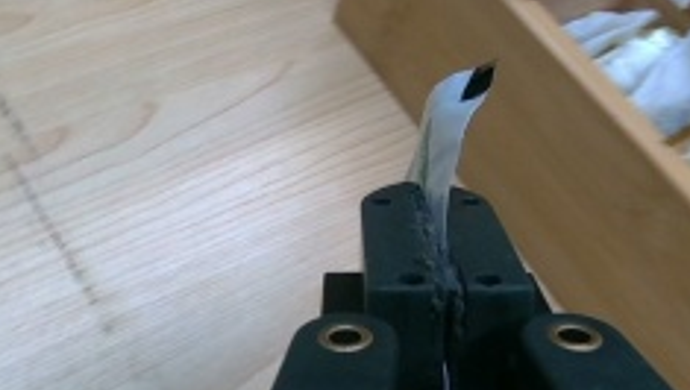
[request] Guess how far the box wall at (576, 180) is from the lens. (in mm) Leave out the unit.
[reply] 215
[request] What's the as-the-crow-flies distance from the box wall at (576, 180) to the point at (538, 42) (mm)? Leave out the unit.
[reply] 48
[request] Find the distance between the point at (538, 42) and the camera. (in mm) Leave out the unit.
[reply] 212
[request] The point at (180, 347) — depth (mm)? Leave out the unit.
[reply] 192
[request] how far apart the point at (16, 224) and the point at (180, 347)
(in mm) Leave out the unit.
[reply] 65
